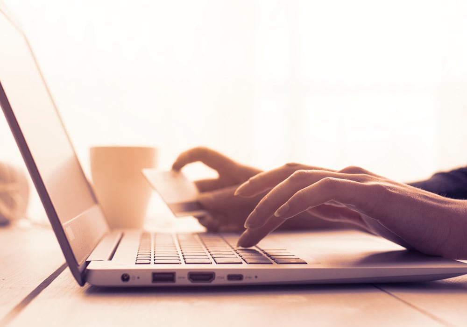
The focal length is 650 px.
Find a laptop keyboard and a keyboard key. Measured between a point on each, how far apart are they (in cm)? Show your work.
Laptop keyboard: at (205, 250), depth ≈ 42.6 cm
Keyboard key: at (290, 261), depth ≈ 38.9 cm
Offset in the image plane ≈ 5.3 cm
Depth offset = 42.6 − 38.9 = 3.7 cm
Distance = √(offset in the image plane² + depth offset²) = √(5.3² + 3.7²) = 6.5 cm
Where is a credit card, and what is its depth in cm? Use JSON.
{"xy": [176, 192], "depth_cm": 57.9}
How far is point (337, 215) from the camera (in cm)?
50.6
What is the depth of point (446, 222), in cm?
42.1
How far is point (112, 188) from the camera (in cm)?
61.9
